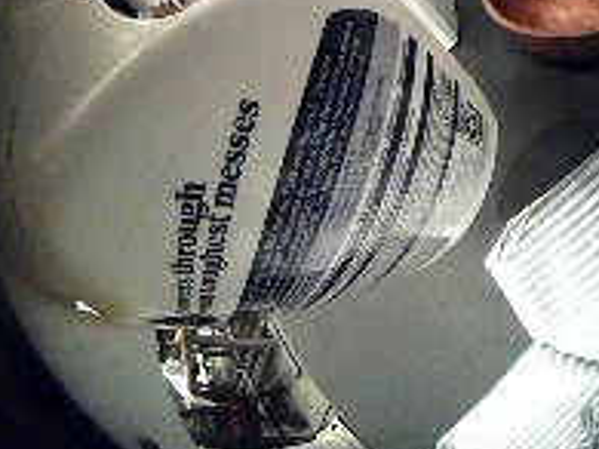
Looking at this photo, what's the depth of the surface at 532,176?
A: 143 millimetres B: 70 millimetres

A: 143 millimetres

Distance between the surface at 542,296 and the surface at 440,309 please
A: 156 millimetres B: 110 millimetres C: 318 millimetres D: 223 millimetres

B: 110 millimetres

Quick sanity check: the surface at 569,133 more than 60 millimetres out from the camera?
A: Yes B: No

A: Yes

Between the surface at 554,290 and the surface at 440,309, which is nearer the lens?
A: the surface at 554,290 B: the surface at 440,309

A: the surface at 554,290

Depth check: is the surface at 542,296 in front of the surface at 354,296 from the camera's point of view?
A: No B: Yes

B: Yes

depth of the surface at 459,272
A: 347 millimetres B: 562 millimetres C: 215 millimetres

C: 215 millimetres

